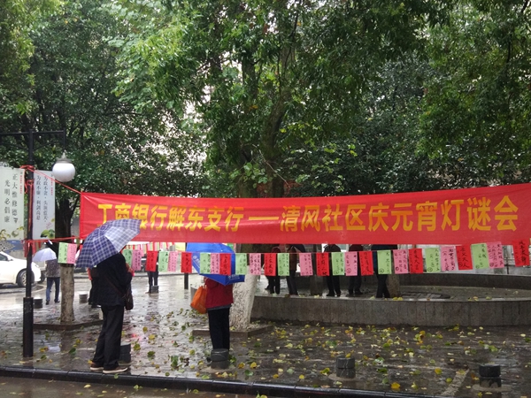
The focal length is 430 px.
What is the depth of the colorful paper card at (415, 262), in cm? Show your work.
Edges: (415, 247), (416, 273)
Actual span ~ 28.7 cm
Apparent span = sqrt((416 - 415)**2 + (273 - 247)**2) = 26 px
Depth = focal length * actual span / apparent span = 430 * 28.7 / 26 = 474.7 cm
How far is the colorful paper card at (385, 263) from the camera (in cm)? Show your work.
Edges: (384, 250), (385, 274)
Actual span ~ 27.5 cm
Apparent span = sqrt((385 - 384)**2 + (274 - 250)**2) = 24 px
Depth = focal length * actual span / apparent span = 430 * 27.5 / 24 = 492.7 cm
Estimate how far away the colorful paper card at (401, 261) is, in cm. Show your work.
Edges: (400, 248), (401, 274)
Actual span ~ 28.4 cm
Apparent span = sqrt((401 - 400)**2 + (274 - 248)**2) = 26 px
Depth = focal length * actual span / apparent span = 430 * 28.4 / 26 = 469.7 cm
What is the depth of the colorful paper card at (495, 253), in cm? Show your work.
Edges: (494, 242), (496, 268)
Actual span ~ 27.0 cm
Apparent span = sqrt((496 - 494)**2 + (268 - 242)**2) = 26 px
Depth = focal length * actual span / apparent span = 430 * 27.0 / 26 = 446.5 cm
